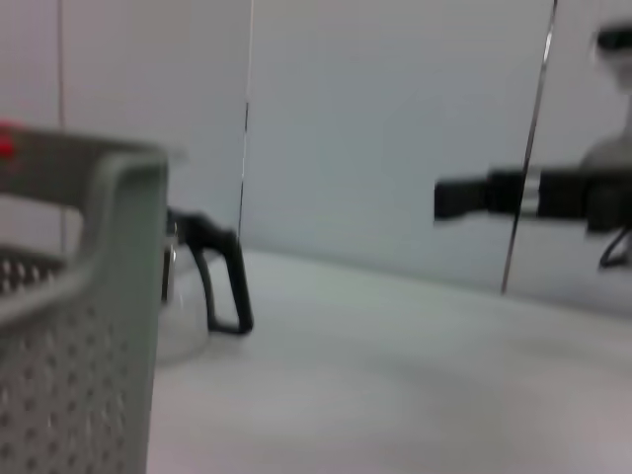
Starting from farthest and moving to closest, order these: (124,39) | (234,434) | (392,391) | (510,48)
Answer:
(510,48) → (124,39) → (392,391) → (234,434)

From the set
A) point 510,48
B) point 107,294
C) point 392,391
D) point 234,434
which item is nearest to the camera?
point 107,294

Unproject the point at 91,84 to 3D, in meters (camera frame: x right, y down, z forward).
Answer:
(-0.197, -0.141, 0.546)

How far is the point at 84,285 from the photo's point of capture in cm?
19.5

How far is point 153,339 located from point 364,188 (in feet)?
1.994

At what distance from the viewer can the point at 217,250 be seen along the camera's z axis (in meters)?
0.500

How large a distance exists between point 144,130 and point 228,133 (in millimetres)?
201

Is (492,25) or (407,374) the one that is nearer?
(407,374)

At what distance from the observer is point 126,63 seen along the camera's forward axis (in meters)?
0.589

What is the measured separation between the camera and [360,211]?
850 mm

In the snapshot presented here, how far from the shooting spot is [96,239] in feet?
0.658

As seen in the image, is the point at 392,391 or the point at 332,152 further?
the point at 332,152

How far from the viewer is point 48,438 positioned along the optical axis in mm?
204

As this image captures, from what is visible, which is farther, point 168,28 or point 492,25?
point 492,25

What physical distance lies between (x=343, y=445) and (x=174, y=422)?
11.8 centimetres

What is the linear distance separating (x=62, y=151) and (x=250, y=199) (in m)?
0.602

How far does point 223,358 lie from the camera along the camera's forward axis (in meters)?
0.526

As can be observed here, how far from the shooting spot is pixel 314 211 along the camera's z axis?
0.872m

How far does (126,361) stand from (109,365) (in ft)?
0.040

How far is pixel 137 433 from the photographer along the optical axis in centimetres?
26.2

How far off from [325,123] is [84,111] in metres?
0.374

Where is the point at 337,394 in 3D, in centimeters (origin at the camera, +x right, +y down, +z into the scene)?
(2.2, 12.3, 48.4)

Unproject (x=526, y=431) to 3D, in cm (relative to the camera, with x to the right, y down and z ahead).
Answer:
(16.4, 14.4, 45.9)
